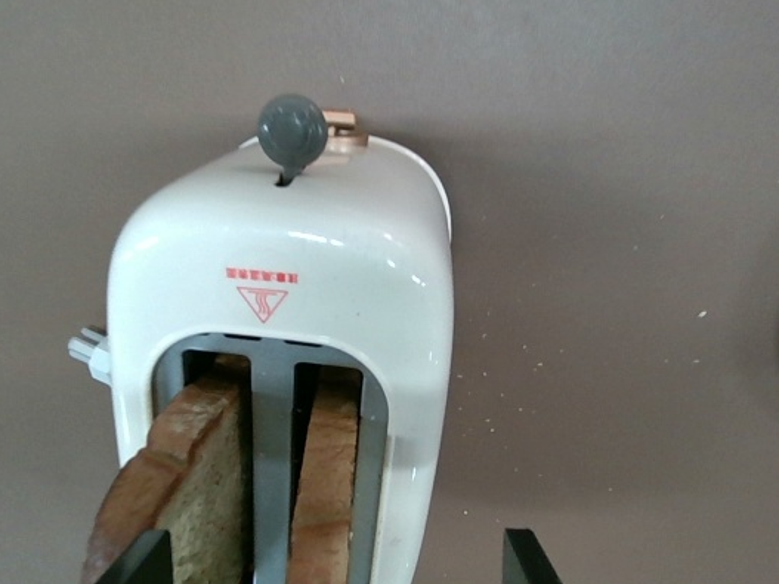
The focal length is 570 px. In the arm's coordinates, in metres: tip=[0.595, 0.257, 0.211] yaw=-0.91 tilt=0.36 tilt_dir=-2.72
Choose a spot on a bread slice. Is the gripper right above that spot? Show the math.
Bread slice: pixel (317, 574)
Going straight down, the gripper lands at: (347, 503)
Error right in the image ≈ -0.007 m
Error up in the image ≈ -0.009 m
Image right, in the arm's axes = (cos(yaw), sin(yaw)) = (cos(-0.91), sin(-0.91)) = (0.614, -0.790)
Image up, in the arm's axes = (-sin(yaw), cos(yaw)) = (0.790, 0.614)
Move = error right × image right + error up × image up = -0.007 × (0.614, -0.790) + (-0.009) × (0.790, 0.614) = (-0.011, 0.000) m
New position = tip + move = (0.595, 0.257) + (-0.011, 0.000) = (0.584, 0.257) m
Distance to move = √((-0.011)² + 0.000²) = 0.011 m
Lined up (within 0.02 m)? 0.011 < 0.02, so yes
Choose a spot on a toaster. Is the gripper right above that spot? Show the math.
Toaster: pixel (317, 268)
Going straight down, the gripper lands at: (347, 503)
Error right in the image ≈ -0.012 m
Error up in the image ≈ 0.064 m
Image right, in the arm's axes = (cos(yaw), sin(yaw)) = (cos(-0.91), sin(-0.91)) = (0.614, -0.790)
Image up, in the arm's axes = (-sin(yaw), cos(yaw)) = (0.790, 0.614)
Move = error right × image right + error up × image up = -0.012 × (0.614, -0.790) + 0.064 × (0.790, 0.614) = (0.043, 0.049) m
New position = tip + move = (0.595, 0.257) + (0.043, 0.049) = (0.638, 0.306) m
Distance to move = √(0.043² + 0.049²) = 0.065 m
Lined up (within 0.02 m)? 0.065 ≥ 0.02, so no
